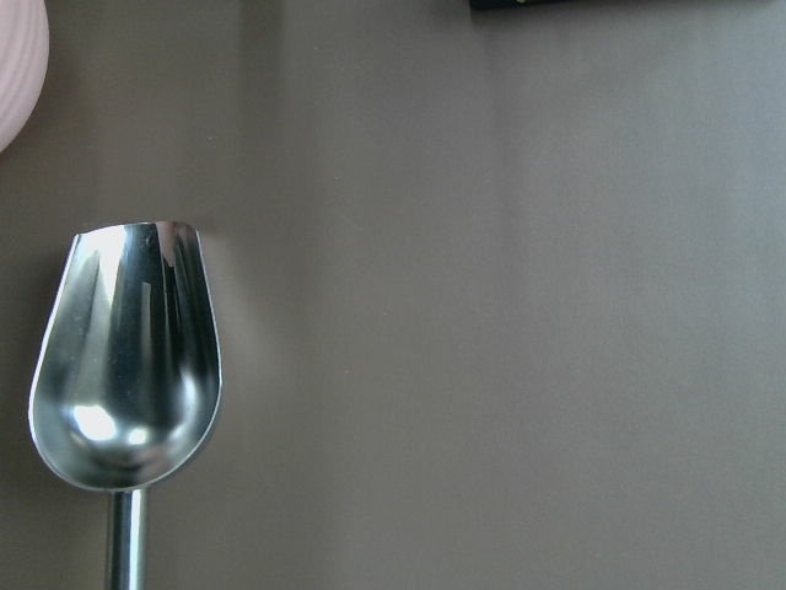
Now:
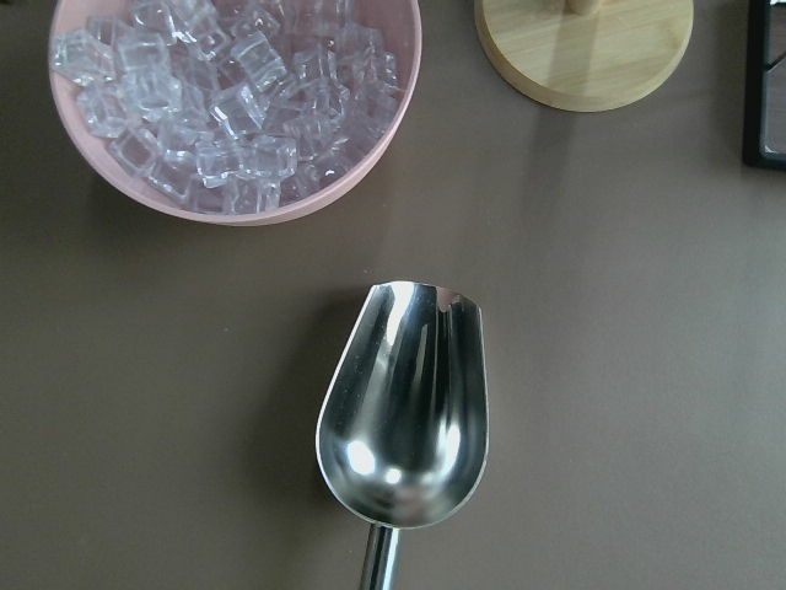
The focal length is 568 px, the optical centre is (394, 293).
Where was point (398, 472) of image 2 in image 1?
[144, 431]
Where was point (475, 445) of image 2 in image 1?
[216, 381]
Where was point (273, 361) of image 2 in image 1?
[3, 346]
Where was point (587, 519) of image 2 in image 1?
[375, 430]
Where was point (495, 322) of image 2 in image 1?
[237, 245]
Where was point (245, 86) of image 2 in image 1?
out of view
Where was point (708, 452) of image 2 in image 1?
[489, 329]
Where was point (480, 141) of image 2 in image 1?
[182, 51]
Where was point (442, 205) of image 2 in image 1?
[154, 131]
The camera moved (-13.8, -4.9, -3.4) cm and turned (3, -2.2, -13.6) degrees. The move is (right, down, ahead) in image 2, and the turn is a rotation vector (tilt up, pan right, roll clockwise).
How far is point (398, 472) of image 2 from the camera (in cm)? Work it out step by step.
Same point in image 1: (144, 431)
Lens distortion: small
With the camera's turn undone = (144, 431) rotated by (-3, 2.2, 13.6) degrees = (138, 400)
Parallax in x = 138 − 398 = -260 px
Pixels from centre = 138 − 394 = -256 px
Depth = (focal length × move right − pixels from centre × move ahead) ÷ parallax = (568 × (-13.8) − (-256) × (-3.4)) ÷ (-260) = (-7838.4 − 870.4) ÷ (-260) = -8708.8 ÷ (-260) = 33.5 cm
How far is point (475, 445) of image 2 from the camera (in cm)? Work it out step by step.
Same point in image 1: (216, 381)
Lens distortion: small
With the camera's turn undone = (216, 381) rotated by (-3, 2.2, 13.6) degrees = (219, 368)
Parallax in x = 219 − 475 = -256 px
Pixels from centre = 219 − 394 = -175 px
Depth = (focal length × move right − pixels from centre × move ahead) ÷ parallax = (568 × (-13.8) − (-175) × (-3.4)) ÷ (-256) = (-7838.4 − 595) ÷ (-256) = -8433.4 ÷ (-256) = 32.9 cm
